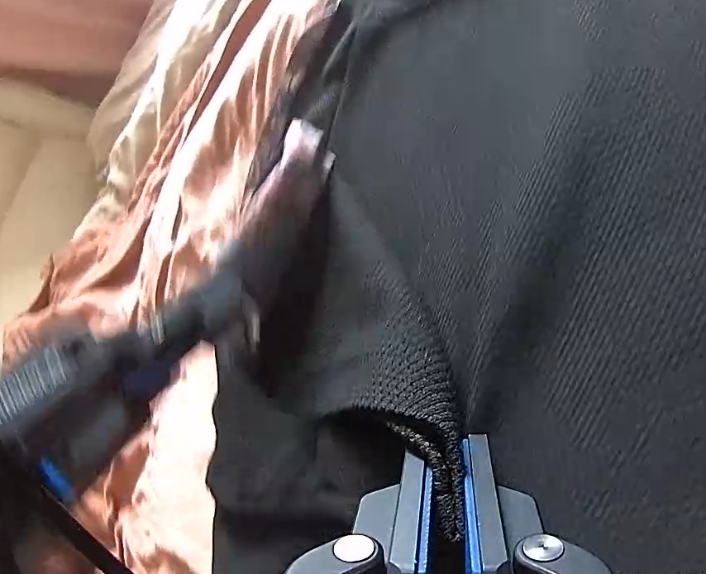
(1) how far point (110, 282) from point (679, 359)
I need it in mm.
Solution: About 781 mm apart.
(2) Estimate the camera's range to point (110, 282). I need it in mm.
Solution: Depth: 741 mm.
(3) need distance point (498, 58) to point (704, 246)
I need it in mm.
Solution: Close to 114 mm.
